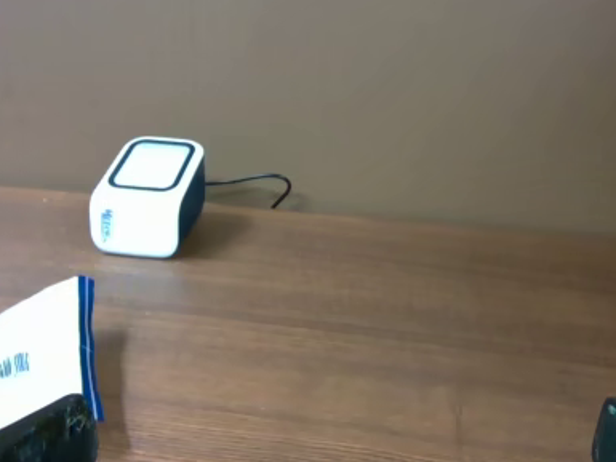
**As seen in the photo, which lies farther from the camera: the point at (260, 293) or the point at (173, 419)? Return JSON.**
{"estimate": "point at (260, 293)"}

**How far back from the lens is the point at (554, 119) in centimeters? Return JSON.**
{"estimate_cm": 55.3}

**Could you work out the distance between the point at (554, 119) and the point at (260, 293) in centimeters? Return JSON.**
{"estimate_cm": 37.2}

